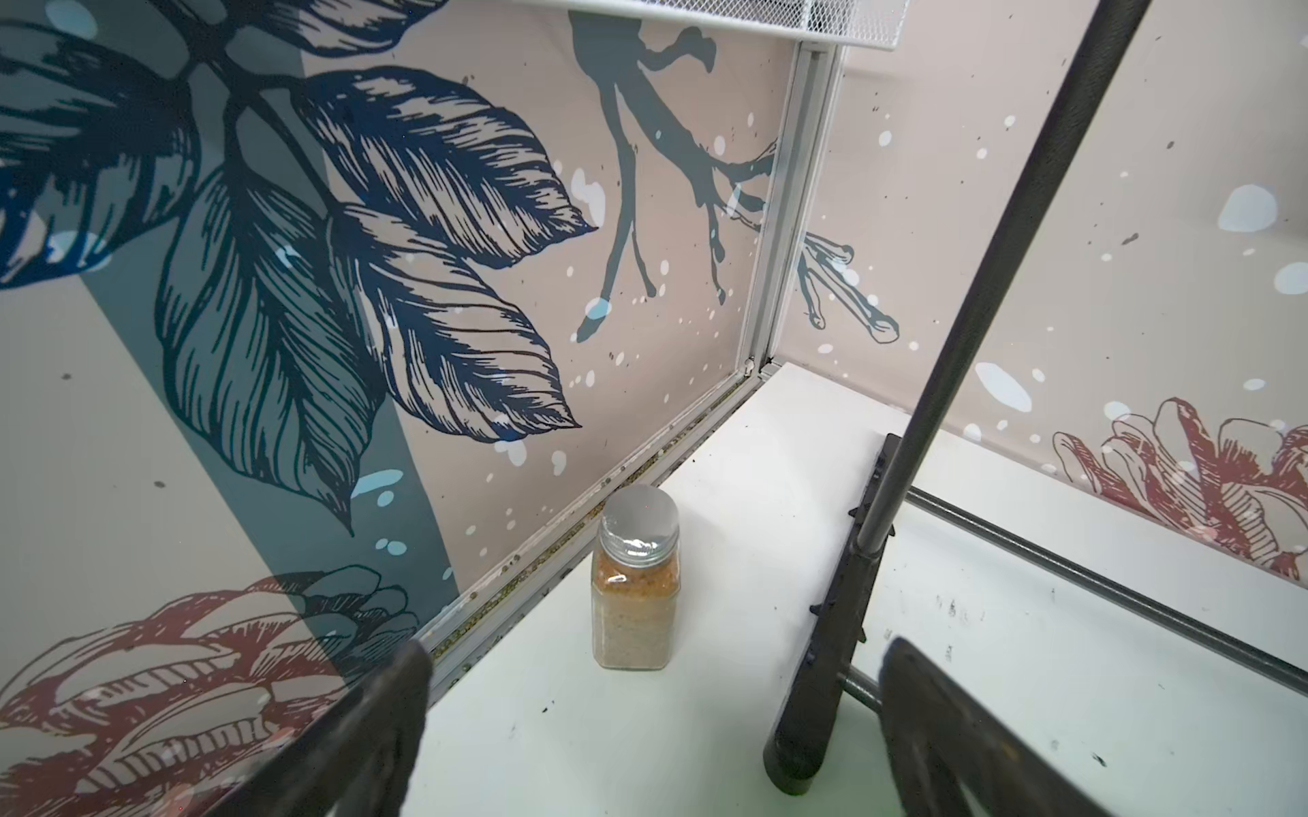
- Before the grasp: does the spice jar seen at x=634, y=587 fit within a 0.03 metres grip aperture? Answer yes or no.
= no
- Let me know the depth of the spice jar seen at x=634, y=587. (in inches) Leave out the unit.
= 9.6
